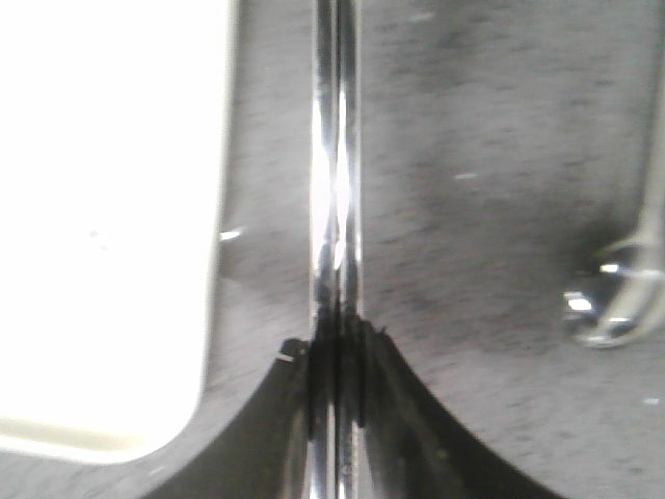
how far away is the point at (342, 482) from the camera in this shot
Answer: The camera is 12.4 centimetres from the point at (342, 482).
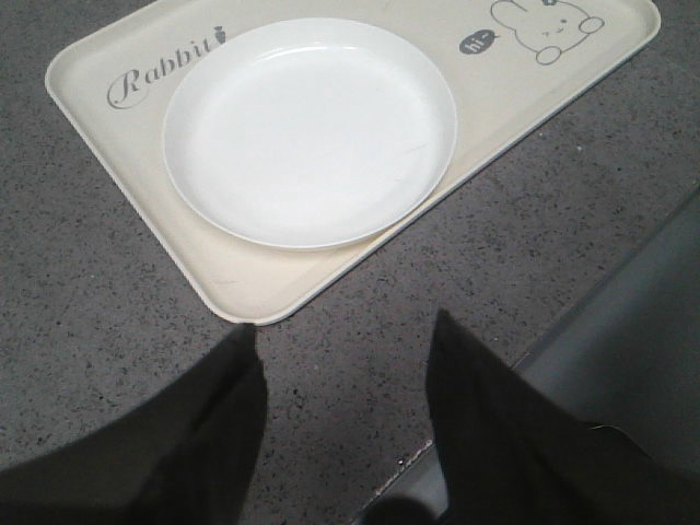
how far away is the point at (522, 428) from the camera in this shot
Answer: The camera is 7.8 centimetres from the point at (522, 428).
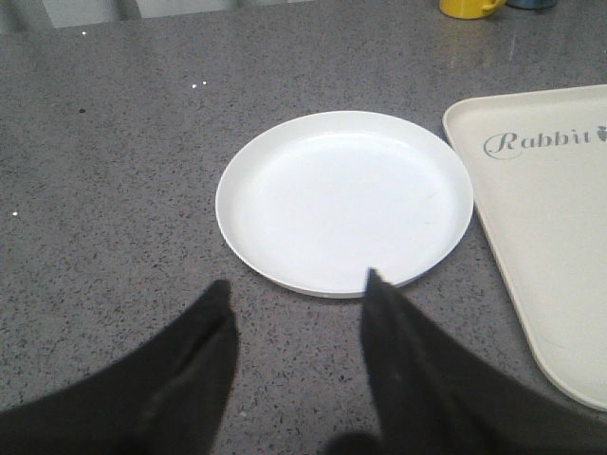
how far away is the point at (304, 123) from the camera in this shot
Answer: The camera is 40.4 centimetres from the point at (304, 123).
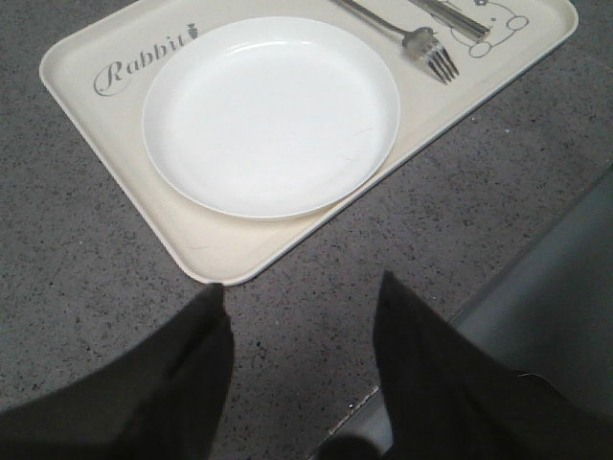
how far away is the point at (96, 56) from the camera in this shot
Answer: The camera is 39.4 centimetres from the point at (96, 56).
